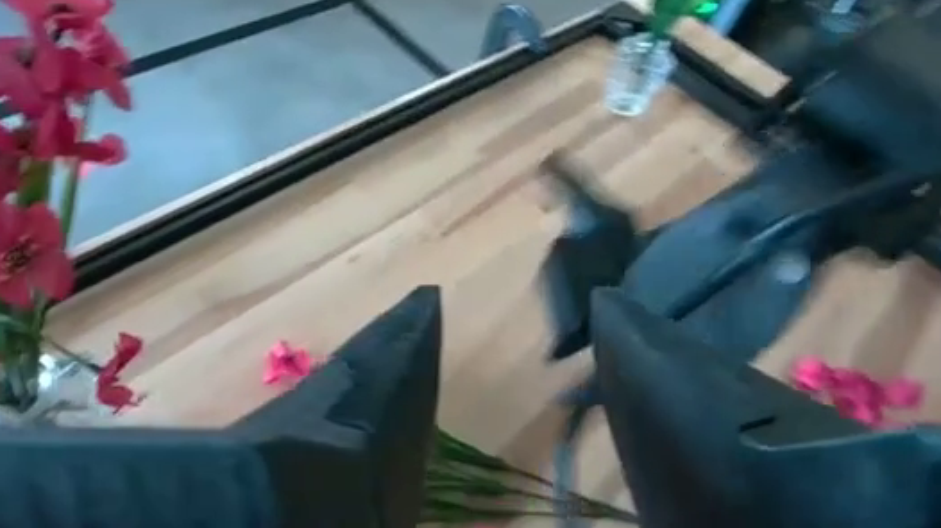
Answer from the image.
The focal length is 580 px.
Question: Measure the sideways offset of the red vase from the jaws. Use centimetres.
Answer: 25.6 left

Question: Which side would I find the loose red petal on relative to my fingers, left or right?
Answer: left

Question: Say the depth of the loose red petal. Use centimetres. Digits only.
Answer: 46.5

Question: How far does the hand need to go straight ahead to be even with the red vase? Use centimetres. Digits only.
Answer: 17.9

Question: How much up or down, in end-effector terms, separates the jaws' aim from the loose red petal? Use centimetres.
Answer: 21.4 down

